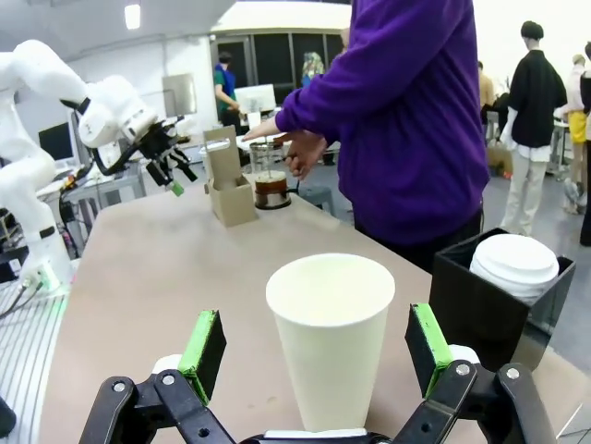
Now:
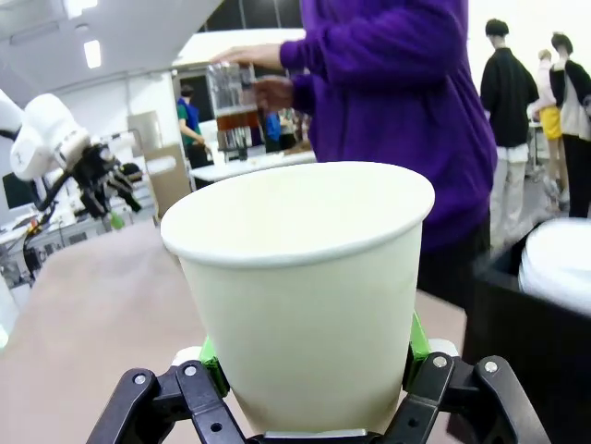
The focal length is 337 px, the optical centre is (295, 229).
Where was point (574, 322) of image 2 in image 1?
[490, 293]
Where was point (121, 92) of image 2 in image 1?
[158, 53]
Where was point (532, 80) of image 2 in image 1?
[562, 85]
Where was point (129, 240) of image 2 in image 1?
[178, 203]
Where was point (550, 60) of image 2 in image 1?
[584, 66]
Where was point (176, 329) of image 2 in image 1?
[231, 280]
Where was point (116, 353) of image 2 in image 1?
[182, 296]
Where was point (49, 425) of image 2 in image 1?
[128, 348]
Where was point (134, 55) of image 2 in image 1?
[173, 19]
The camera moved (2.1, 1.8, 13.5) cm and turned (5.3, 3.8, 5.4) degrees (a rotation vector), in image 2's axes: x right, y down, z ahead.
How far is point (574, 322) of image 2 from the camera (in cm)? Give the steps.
Match in image 1: (490, 293)
Lens distortion: too large to triangulate
Depth by eye ≈ 11.2 cm
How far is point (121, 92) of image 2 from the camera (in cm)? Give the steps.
Match in image 1: (158, 53)
Lens distortion: too large to triangulate
Depth by eye ≈ 529.0 cm
